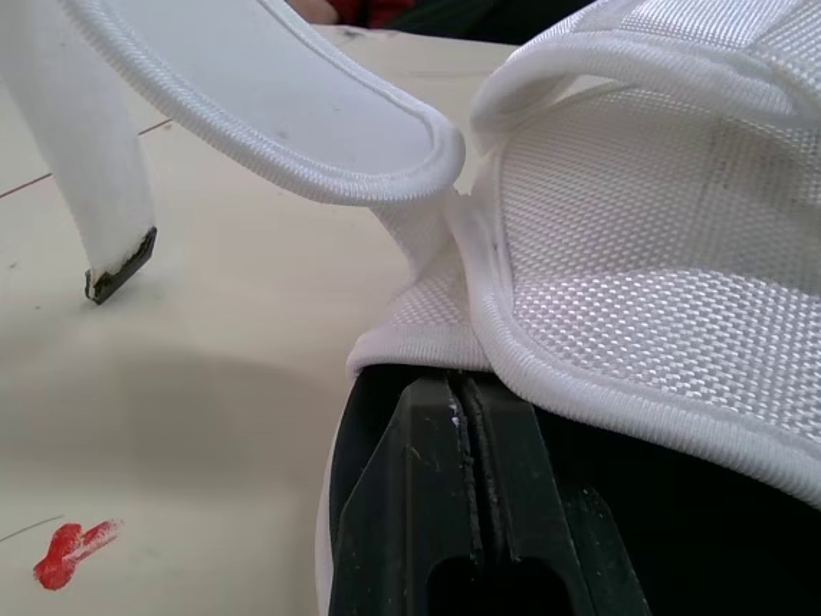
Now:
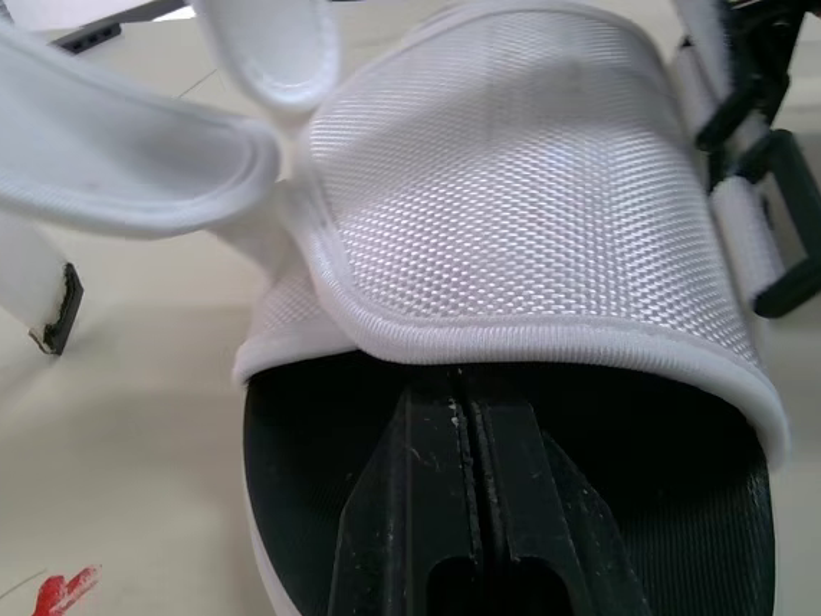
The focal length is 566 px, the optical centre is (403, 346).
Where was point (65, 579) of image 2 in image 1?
[82, 528]
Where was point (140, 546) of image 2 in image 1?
[164, 510]
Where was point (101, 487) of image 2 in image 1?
[128, 443]
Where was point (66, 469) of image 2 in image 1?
[94, 419]
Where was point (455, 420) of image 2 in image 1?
on the gripper
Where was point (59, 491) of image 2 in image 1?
[84, 439]
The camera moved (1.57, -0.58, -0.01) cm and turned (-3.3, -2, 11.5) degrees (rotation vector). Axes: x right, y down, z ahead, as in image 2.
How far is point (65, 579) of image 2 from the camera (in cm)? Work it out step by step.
Match in image 1: (82, 528)
Lens distortion: small
Corrected for the turn = (82, 528) rotated by (3.3, 2, -11.5) degrees = (151, 546)
Disparity in x = 151 − 65 = 86 px
Pixels from centre = 151 − 403 = -252 px
Depth = (focal length × move right − pixels from centre × move ahead) ÷ disparity = (566 × 1.57 − (-252) × (-0.01)) ÷ 86 = (888.62 − 2.52) ÷ 86 = 886.1 ÷ 86 = 10.3 cm
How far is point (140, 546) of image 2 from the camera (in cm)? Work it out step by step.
Match in image 1: (164, 510)
Lens distortion: small
Corrected for the turn = (164, 510) rotated by (3.3, 2, -11.5) degrees = (224, 514)
Disparity in x = 224 − 140 = 84 px
Pixels from centre = 224 − 403 = -179 px
Depth = (focal length × move right − pixels from centre × move ahead) ÷ disparity = (566 × 1.57 − (-179) × (-0.01)) ÷ 84 = (888.62 − 1.79) ÷ 84 = 886.83 ÷ 84 = 10.6 cm
